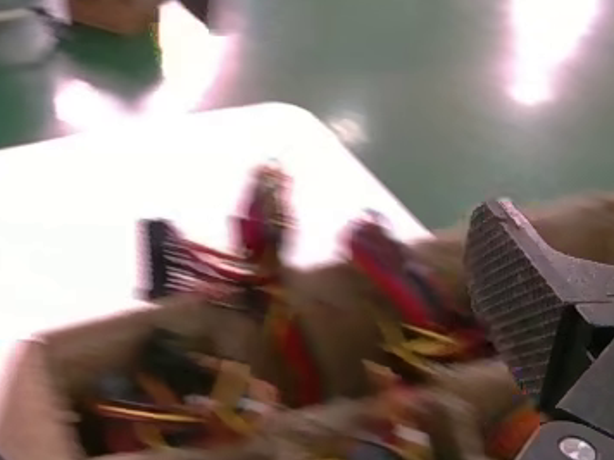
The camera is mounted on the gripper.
[INFO] the point at (432, 310) camera depth: 461 mm
[INFO] the point at (145, 43) camera depth: 2949 mm
[INFO] the point at (485, 166) farther than the point at (223, 412) by: 2015 mm
[INFO] the point at (520, 126)/the point at (432, 393) closer to camera: the point at (432, 393)
[INFO] Distance (the point at (432, 393), the point at (223, 412)): 114 mm
